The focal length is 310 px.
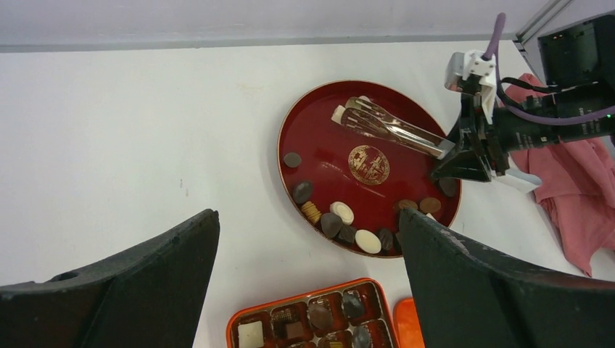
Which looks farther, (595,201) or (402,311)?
(595,201)

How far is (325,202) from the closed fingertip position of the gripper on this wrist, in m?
0.308

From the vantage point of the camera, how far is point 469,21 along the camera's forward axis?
69.6 cm

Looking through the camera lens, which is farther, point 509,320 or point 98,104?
point 98,104

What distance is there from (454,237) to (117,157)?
0.441 m

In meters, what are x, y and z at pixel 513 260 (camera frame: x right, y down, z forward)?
(0.055, 0.023, 0.085)

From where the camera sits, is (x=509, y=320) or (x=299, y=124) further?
(x=299, y=124)

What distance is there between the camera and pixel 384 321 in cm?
36.7

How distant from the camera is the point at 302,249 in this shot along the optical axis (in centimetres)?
42.5

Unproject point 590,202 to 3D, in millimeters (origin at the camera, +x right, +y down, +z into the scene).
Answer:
(467, 47, 520)

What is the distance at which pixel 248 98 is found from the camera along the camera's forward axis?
50.2 cm

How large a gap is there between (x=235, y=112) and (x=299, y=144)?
0.111 m

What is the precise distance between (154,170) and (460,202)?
18.60 inches

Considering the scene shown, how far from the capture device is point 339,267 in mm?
427

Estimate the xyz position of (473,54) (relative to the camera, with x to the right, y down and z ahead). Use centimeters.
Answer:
(17.4, -13.0, 33.4)

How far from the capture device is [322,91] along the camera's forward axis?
0.514 meters

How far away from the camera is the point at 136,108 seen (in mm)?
451

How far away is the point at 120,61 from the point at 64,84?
0.266ft

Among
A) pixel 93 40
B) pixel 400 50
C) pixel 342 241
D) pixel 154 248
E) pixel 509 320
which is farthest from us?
pixel 400 50

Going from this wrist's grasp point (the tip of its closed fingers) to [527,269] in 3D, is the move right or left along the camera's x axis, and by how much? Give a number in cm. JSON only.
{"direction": "right", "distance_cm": 5.6}

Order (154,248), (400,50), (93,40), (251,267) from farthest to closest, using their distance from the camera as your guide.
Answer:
(400,50)
(93,40)
(251,267)
(154,248)

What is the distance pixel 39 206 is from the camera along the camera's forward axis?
1.220ft

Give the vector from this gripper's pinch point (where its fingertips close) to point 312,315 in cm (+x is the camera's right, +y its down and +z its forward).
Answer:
(0.3, 14.5, 21.3)

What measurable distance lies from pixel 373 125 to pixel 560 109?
8.12 inches

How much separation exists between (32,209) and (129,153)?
123 millimetres

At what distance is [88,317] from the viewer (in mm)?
61

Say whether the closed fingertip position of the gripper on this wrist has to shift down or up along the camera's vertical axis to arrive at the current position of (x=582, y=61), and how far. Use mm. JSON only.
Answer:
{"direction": "up", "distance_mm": 129}
